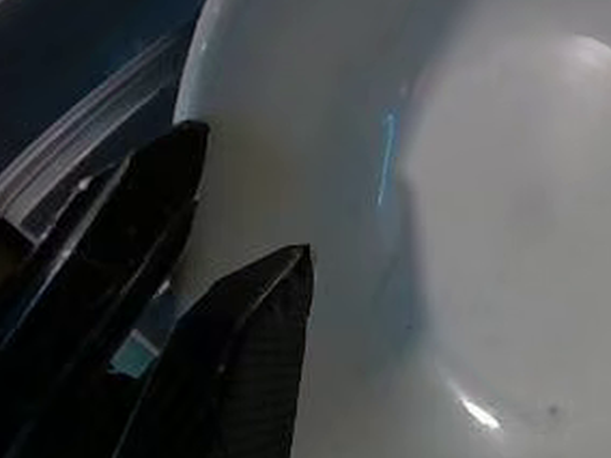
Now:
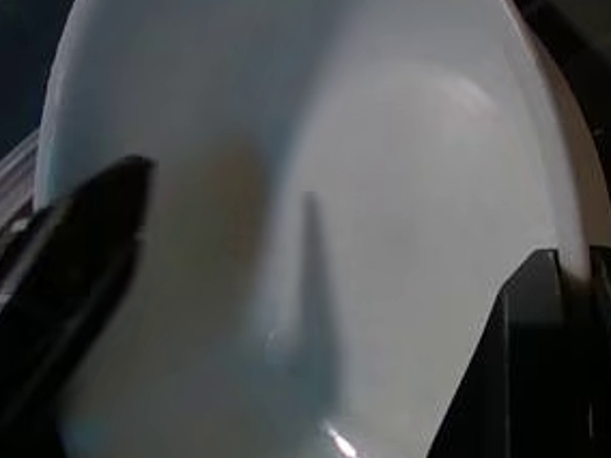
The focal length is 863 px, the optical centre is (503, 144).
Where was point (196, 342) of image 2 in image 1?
hidden
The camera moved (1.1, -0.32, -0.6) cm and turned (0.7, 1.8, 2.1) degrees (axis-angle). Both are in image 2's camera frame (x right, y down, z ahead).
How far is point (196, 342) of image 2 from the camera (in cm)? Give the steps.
In image 1: hidden, so can't triangulate
Depth ≈ 18.6 cm
